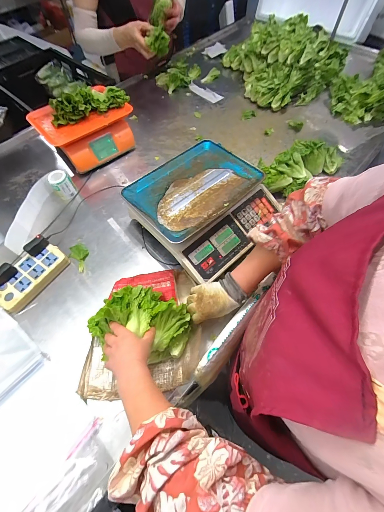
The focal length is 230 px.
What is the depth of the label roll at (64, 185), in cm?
74.4
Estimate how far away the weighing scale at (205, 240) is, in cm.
64.1
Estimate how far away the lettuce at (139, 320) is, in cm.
48.6
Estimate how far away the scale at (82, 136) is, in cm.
82.7
